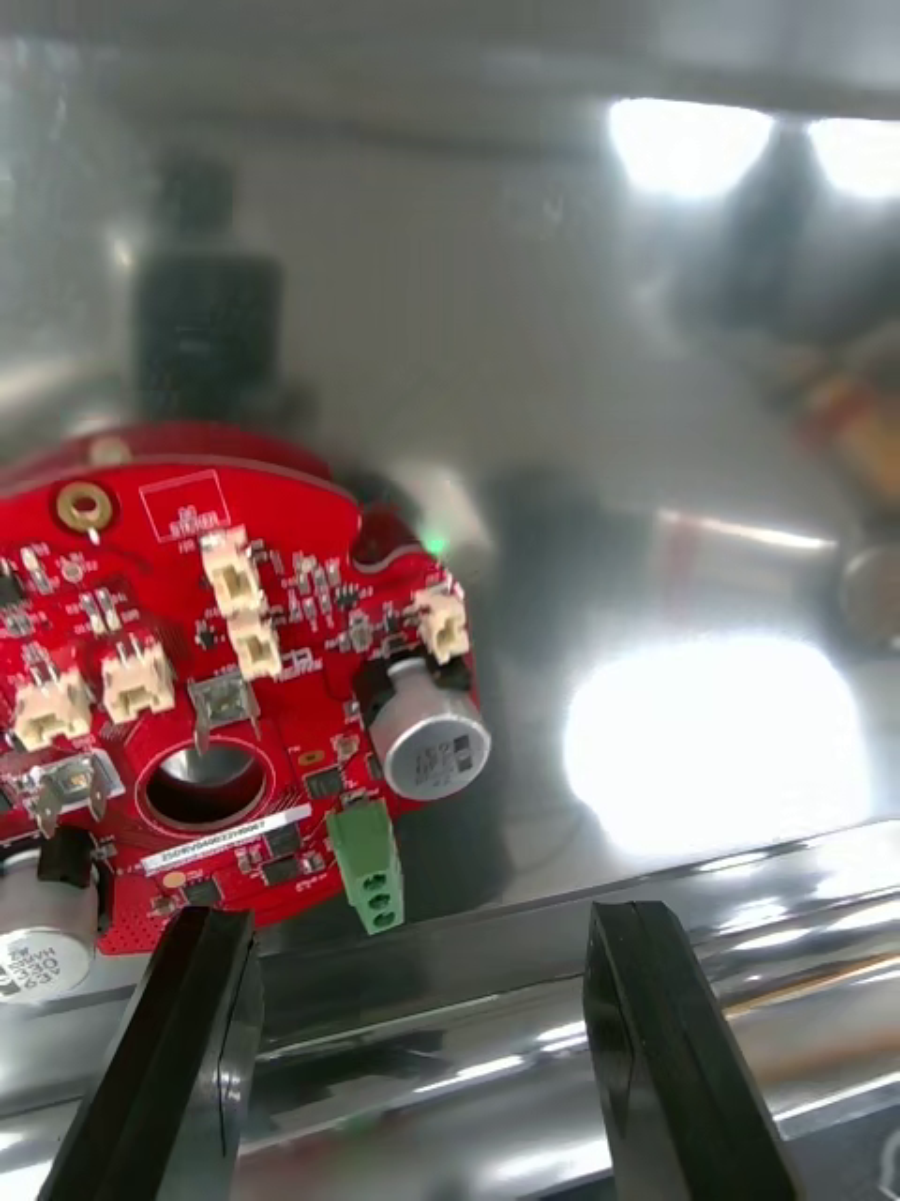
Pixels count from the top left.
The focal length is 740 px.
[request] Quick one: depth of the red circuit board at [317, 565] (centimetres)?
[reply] 10.2
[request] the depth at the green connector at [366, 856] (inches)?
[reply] 4.7
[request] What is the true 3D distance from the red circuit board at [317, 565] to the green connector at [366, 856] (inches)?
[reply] 2.0
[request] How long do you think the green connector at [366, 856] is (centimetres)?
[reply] 2.1
